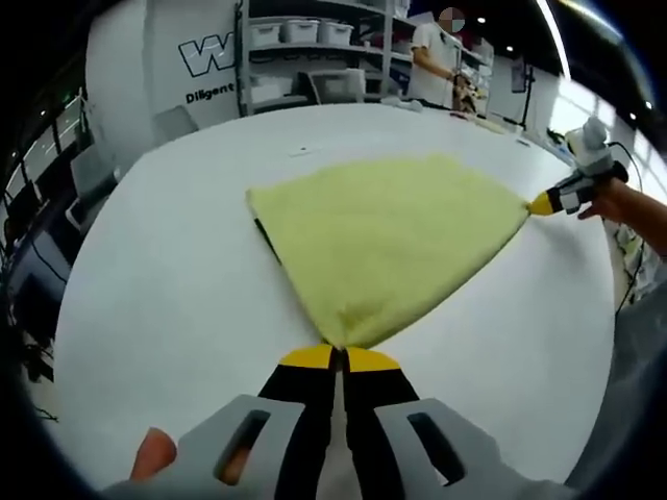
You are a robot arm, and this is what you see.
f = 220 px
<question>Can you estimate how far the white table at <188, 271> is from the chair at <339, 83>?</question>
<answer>150.2 centimeters</answer>
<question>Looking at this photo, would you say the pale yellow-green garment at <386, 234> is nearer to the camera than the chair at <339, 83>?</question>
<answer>yes</answer>
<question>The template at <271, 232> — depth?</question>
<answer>19.8 centimeters</answer>
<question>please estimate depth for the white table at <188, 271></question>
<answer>16.7 centimeters</answer>
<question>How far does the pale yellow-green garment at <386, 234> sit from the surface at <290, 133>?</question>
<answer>41.2 centimeters</answer>
